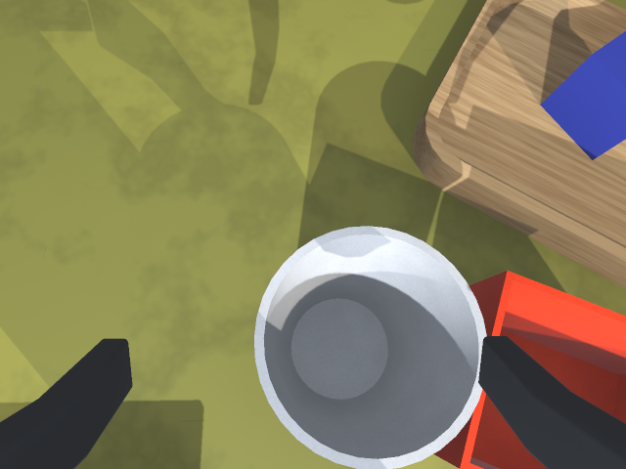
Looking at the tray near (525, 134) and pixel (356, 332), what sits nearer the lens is pixel (356, 332).
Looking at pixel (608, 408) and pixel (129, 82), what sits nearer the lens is pixel (608, 408).
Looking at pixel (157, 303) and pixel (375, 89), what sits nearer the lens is pixel (157, 303).
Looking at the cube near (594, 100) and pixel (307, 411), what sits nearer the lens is pixel (307, 411).
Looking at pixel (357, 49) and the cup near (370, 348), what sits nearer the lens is the cup near (370, 348).
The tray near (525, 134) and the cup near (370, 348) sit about 154 mm from each other.
